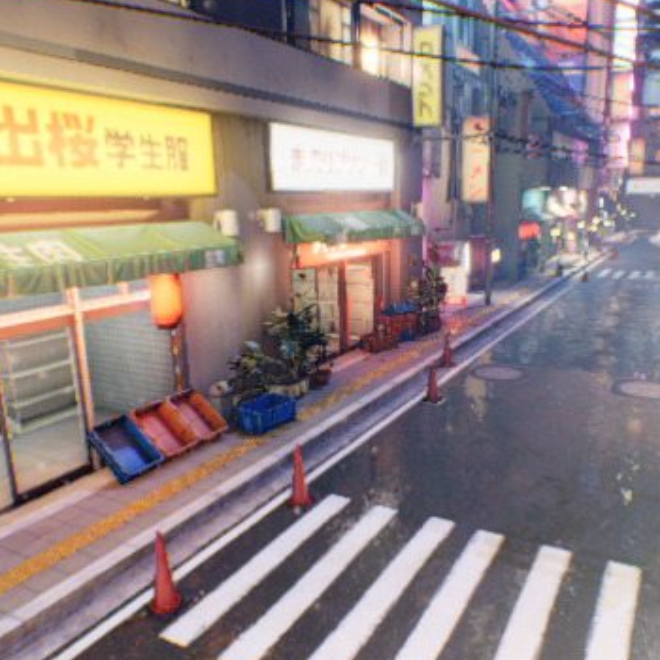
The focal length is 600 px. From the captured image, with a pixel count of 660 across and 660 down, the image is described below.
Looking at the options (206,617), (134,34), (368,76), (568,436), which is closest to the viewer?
(206,617)

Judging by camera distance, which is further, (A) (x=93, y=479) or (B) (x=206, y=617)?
(A) (x=93, y=479)

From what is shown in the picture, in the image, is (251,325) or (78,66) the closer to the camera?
(78,66)

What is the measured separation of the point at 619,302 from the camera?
22390 mm

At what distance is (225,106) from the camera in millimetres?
10502

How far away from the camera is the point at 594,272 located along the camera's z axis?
31.1 m

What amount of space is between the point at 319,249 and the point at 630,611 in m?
9.76

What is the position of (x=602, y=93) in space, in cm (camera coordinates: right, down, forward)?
(2036, -1756, 4368)

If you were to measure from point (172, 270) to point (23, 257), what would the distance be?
1942mm

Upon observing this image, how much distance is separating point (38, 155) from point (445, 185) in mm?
18605

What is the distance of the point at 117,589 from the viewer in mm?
6713

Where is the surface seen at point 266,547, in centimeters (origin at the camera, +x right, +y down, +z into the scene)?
(-74, 265, 735)

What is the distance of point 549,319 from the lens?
19.8m

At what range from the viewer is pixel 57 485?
8790mm

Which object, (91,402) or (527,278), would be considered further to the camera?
(527,278)

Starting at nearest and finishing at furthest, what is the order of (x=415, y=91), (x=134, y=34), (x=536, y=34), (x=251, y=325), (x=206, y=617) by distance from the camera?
(x=536, y=34), (x=206, y=617), (x=134, y=34), (x=251, y=325), (x=415, y=91)

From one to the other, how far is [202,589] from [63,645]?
1377 millimetres

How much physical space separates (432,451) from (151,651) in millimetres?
5391

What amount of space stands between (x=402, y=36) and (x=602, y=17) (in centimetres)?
3463

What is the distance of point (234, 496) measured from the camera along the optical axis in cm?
853

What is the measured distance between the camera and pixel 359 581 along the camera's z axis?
658cm

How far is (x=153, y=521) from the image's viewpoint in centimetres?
771

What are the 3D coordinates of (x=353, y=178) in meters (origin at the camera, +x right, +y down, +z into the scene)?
(0.62, -3.63, 14.55)
